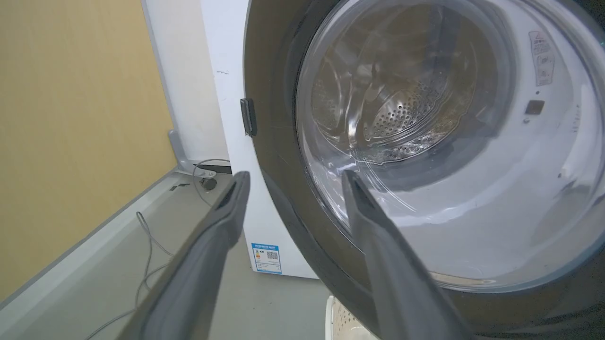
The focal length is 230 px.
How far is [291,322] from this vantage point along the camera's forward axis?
533mm

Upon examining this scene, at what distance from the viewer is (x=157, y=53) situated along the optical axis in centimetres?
89.6

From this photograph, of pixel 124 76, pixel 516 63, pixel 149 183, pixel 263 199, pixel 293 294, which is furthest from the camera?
pixel 149 183

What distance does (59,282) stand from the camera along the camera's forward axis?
64.7 centimetres

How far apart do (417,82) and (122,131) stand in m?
0.910

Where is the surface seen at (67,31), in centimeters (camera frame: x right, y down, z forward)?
(-63.6, -36.4, 59.1)

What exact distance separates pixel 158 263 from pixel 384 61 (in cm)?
81.6

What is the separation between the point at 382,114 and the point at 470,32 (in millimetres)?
165

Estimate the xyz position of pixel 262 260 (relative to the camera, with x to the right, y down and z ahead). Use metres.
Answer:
(-0.096, 0.248, 0.594)

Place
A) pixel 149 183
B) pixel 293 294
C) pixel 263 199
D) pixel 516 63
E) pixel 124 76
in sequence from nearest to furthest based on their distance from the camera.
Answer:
pixel 516 63 < pixel 263 199 < pixel 293 294 < pixel 124 76 < pixel 149 183

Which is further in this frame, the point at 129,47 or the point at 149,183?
the point at 149,183

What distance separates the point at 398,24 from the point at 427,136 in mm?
192

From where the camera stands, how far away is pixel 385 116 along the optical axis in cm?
40.5

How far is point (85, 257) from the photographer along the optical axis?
0.721 metres

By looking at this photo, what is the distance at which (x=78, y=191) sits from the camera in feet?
2.188

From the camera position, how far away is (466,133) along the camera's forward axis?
379 millimetres

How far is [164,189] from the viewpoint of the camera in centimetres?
104.0

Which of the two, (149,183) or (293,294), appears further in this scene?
(149,183)

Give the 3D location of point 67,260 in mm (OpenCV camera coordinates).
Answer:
(-716, 299, 675)

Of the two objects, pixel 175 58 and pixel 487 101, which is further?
pixel 175 58

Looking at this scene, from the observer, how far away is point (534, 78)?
0.316 meters

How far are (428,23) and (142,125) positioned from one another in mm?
956

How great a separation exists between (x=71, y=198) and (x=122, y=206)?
7.04 inches
